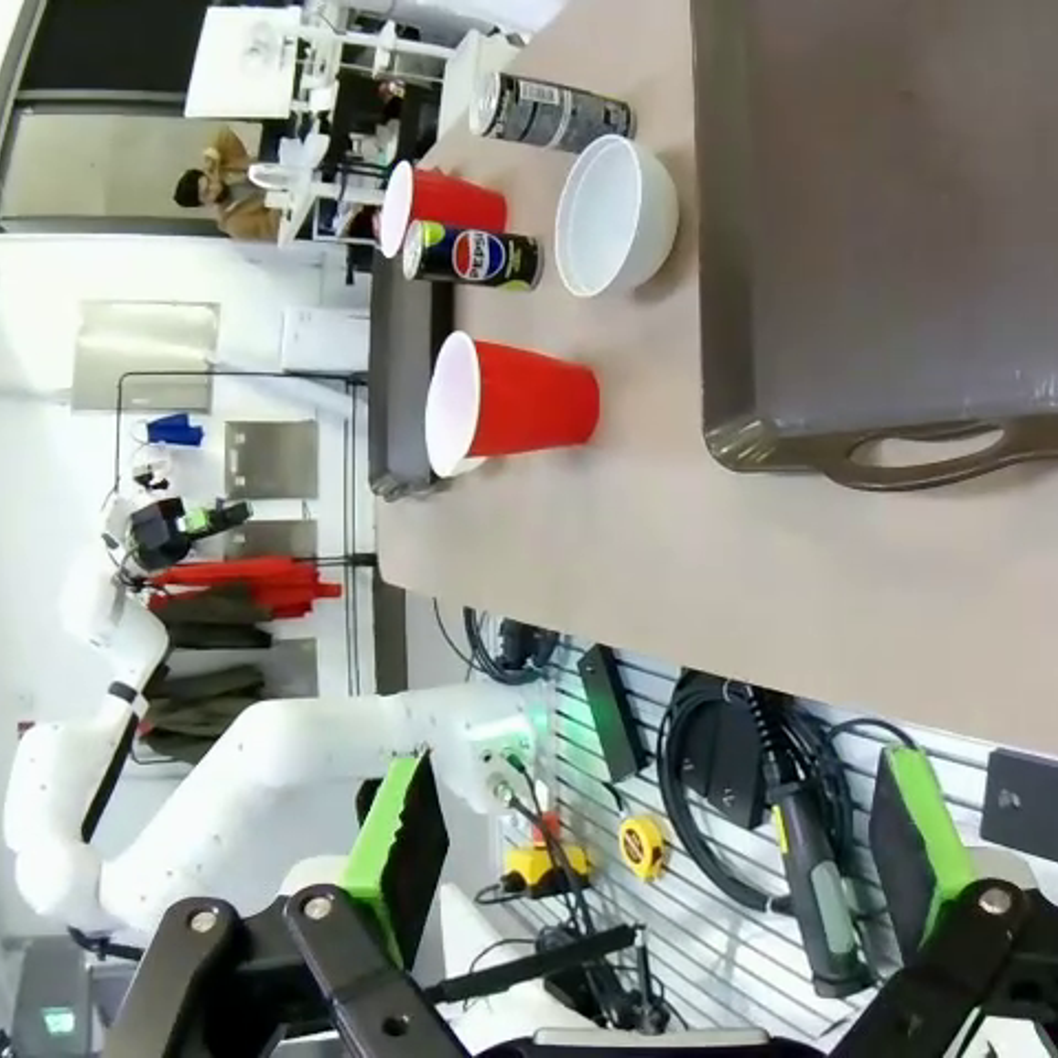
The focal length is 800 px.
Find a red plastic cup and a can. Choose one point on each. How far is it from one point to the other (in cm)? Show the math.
Red plastic cup: pixel (499, 397), depth ≈ 54.4 cm
Can: pixel (530, 111), depth ≈ 50.3 cm
Difference across the image ≈ 20.4 cm
Depth difference = 54.4 − 50.3 = 4.1 cm
Straight-line distance = √(difference across the image² + depth difference²) = √(20.4² + 4.1²) = 20.8 cm
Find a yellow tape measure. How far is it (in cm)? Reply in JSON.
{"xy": [642, 838], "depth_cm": 80.6}
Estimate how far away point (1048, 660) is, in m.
0.303
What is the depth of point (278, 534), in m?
3.803
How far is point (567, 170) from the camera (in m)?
0.643
